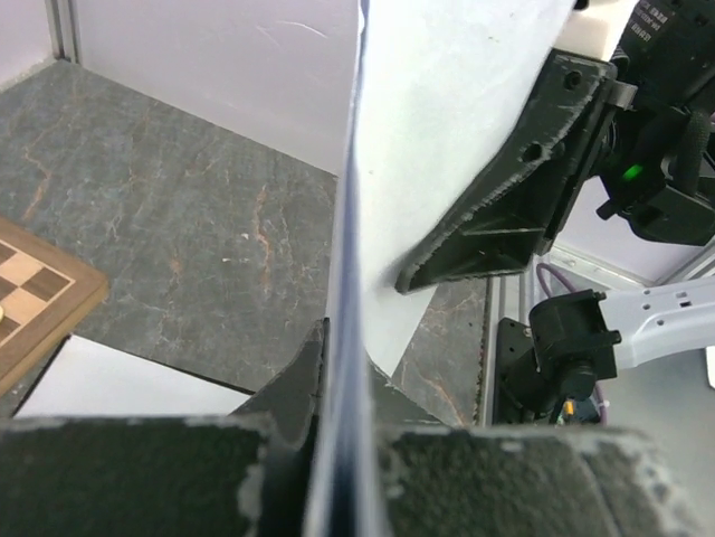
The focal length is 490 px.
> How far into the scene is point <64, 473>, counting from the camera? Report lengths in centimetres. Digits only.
3
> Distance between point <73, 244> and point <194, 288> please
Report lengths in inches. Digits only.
5
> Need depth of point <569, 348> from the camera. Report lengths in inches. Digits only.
18
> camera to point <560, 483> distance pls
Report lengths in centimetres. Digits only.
3
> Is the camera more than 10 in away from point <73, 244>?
yes
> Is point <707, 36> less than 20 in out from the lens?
yes
